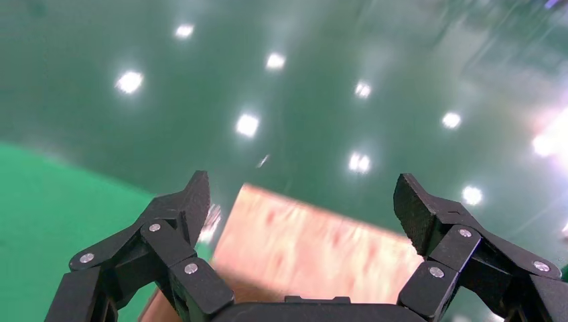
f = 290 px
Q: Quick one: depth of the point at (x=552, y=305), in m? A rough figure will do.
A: I'd estimate 0.08 m.
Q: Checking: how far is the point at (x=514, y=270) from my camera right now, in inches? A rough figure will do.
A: Depth: 3 in.
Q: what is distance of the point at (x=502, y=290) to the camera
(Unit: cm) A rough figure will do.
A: Looks like 9 cm.
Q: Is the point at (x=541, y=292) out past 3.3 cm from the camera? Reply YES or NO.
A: YES
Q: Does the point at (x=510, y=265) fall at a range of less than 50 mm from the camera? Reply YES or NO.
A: NO
